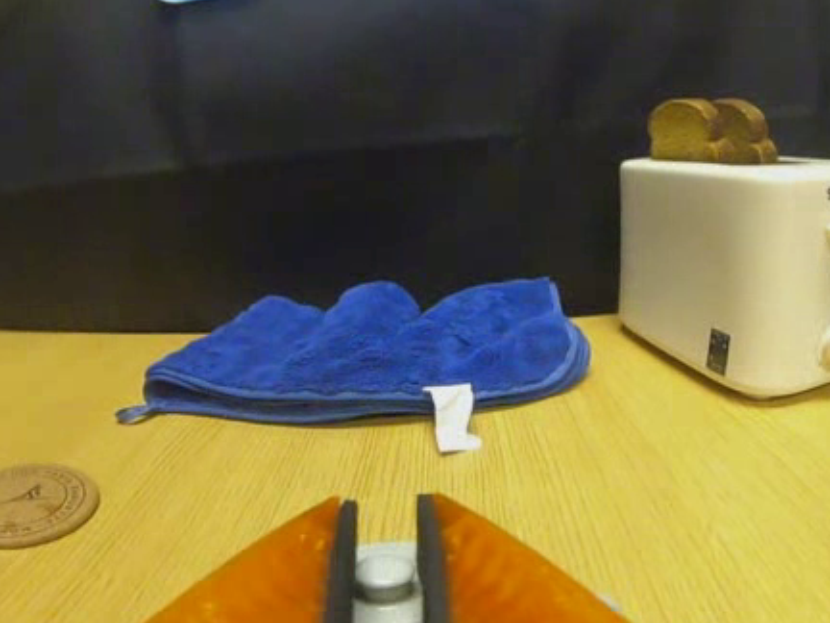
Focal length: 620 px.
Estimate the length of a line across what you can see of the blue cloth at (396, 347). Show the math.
Actual size ≈ 30.0 cm
Endpoints: (148, 371), (577, 330)
Size in pixels = √((577 - 148)² + (371 - 330)²) = 431 px
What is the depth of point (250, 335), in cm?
46.3
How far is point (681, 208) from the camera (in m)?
0.392
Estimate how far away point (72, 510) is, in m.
0.245
